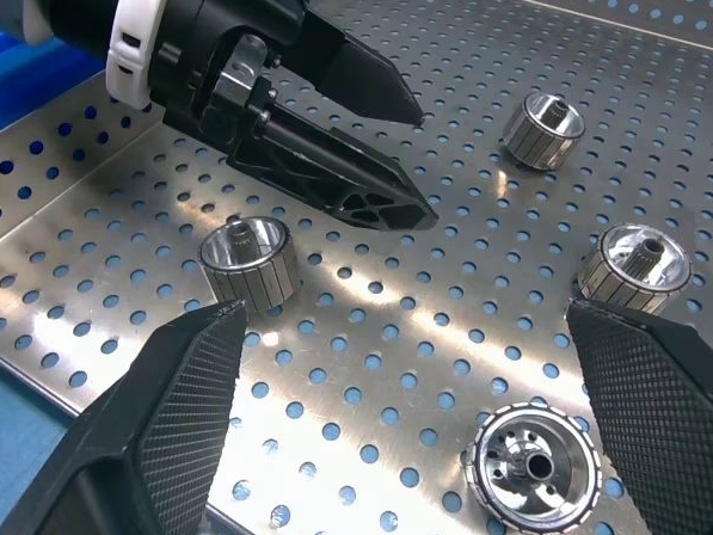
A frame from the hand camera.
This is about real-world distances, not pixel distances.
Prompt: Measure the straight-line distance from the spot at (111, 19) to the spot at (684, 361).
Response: 168 millimetres

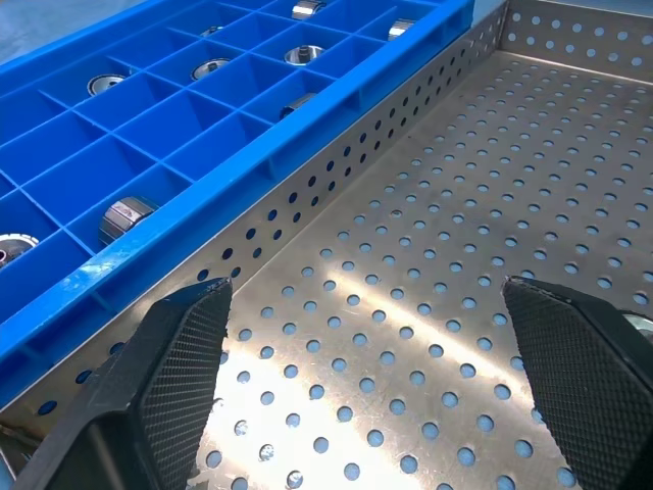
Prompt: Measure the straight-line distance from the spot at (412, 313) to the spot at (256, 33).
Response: 281 millimetres

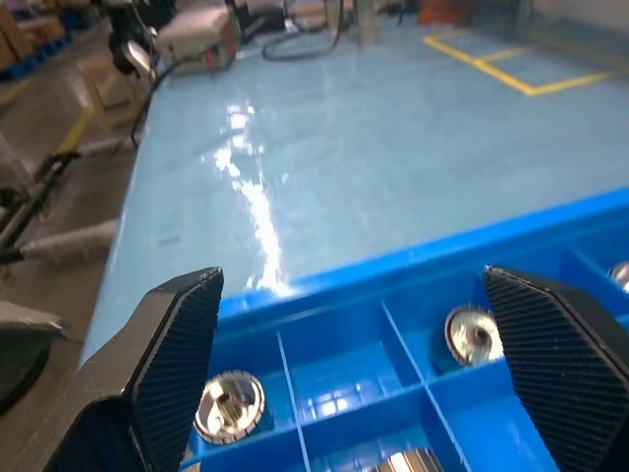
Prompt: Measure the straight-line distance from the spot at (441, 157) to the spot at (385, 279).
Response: 228 millimetres

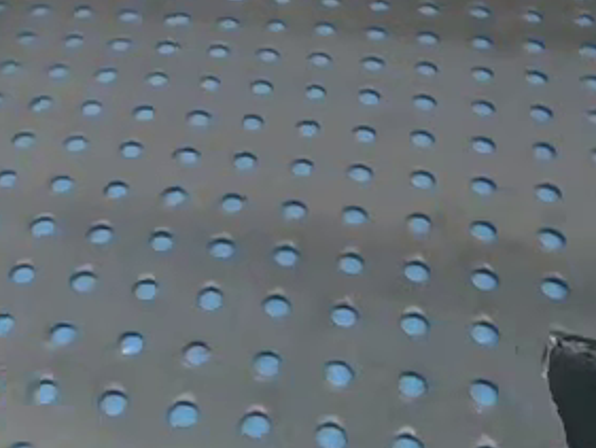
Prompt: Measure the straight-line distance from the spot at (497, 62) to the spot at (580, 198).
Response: 70 millimetres

